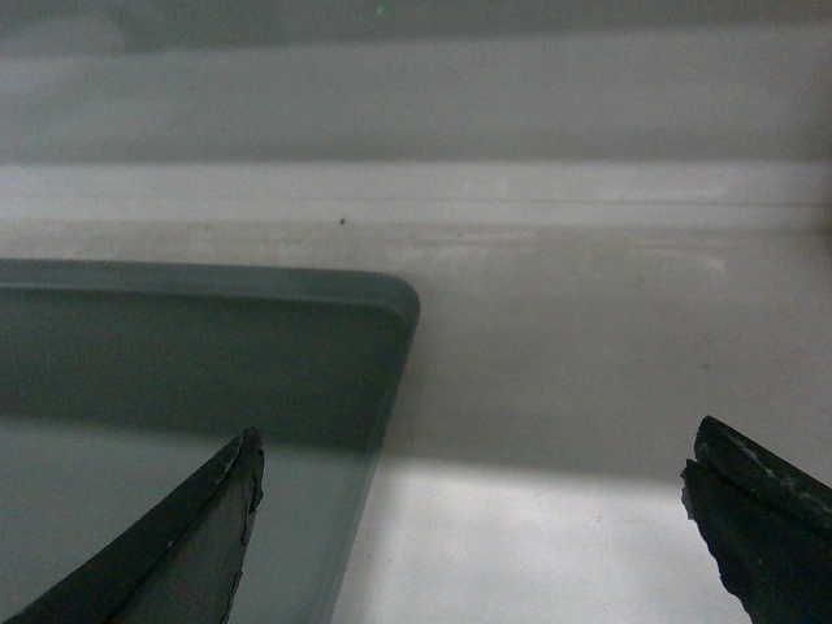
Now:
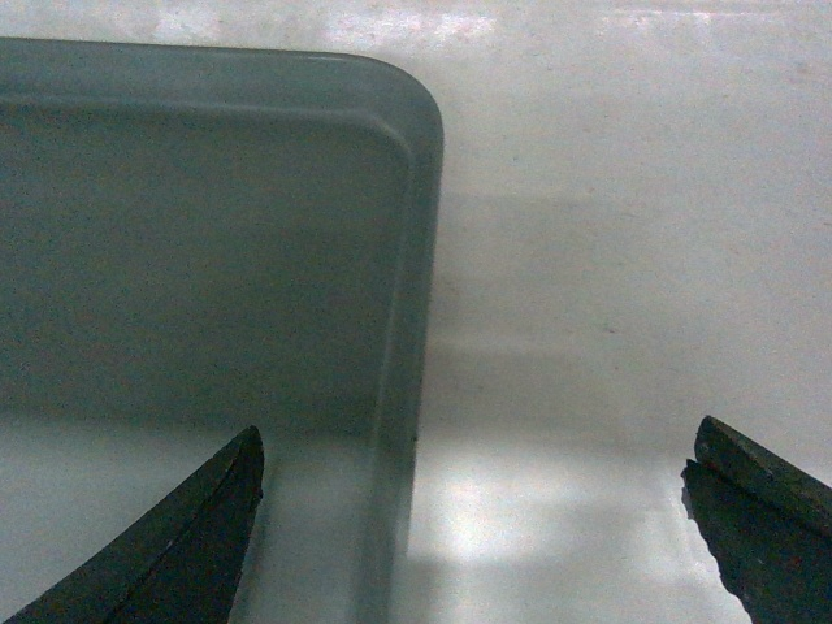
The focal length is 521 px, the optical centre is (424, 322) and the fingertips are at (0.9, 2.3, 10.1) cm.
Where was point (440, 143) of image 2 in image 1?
[418, 314]
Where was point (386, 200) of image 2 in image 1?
[388, 342]
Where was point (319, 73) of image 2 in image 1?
[359, 281]
